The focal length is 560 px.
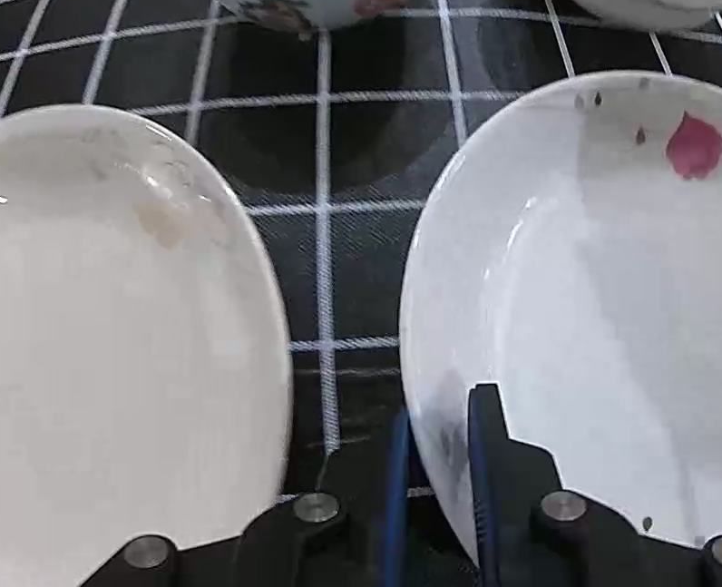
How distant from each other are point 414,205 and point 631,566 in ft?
0.470

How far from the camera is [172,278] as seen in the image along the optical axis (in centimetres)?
16.5

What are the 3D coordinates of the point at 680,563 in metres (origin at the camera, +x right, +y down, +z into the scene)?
(0.044, 0.040, 0.064)

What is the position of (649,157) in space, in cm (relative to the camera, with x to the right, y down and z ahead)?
(9.5, -4.5, 16.3)

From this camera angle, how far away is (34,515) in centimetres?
14.4

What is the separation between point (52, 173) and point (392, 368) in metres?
0.126

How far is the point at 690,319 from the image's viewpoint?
0.158m

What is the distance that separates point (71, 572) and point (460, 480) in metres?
0.126

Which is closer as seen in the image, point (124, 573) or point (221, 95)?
point (124, 573)

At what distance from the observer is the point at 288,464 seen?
160mm

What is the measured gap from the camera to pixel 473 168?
136mm

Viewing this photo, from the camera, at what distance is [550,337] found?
0.152m

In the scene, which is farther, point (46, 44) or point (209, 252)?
point (46, 44)

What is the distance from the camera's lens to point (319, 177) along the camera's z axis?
0.624 ft

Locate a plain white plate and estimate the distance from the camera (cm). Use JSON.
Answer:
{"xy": [58, 361], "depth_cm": 16.0}

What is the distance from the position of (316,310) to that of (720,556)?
5.33 inches

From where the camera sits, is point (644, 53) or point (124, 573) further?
point (644, 53)

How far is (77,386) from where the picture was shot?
159mm
